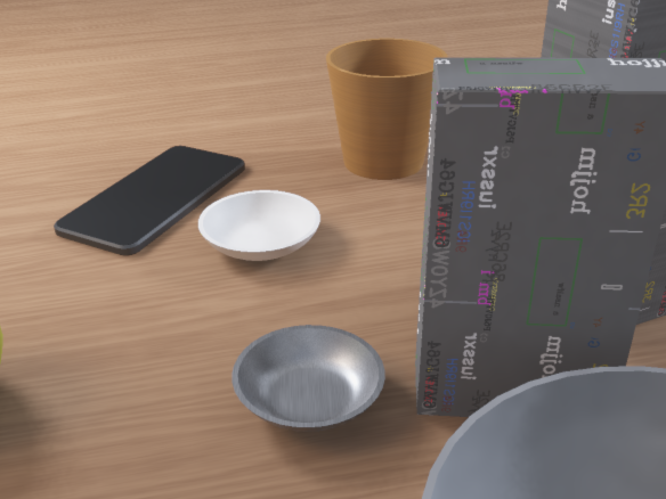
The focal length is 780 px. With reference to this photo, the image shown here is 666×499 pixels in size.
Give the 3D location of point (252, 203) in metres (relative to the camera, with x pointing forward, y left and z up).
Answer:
(0.551, 0.057, 0.033)

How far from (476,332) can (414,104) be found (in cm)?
25.2

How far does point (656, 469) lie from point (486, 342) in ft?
0.284

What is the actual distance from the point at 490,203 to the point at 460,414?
0.119 m

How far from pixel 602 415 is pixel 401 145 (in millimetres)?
298

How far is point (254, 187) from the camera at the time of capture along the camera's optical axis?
1.965ft

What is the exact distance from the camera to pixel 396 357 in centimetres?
42.9

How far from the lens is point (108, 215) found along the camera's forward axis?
54.7 centimetres

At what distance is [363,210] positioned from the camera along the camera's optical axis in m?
0.567

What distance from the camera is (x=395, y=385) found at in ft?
1.344

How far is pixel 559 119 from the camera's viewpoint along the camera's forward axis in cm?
30.3

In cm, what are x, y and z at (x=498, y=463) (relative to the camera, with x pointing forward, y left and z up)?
(32.1, -6.7, -8.7)

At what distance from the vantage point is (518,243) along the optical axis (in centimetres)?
33.4

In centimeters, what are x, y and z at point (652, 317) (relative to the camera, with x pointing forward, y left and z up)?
(45.4, -18.2, -3.9)

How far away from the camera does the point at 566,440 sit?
0.335 m

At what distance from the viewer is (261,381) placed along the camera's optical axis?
40.3cm

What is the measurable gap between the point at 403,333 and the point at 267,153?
25.9 cm
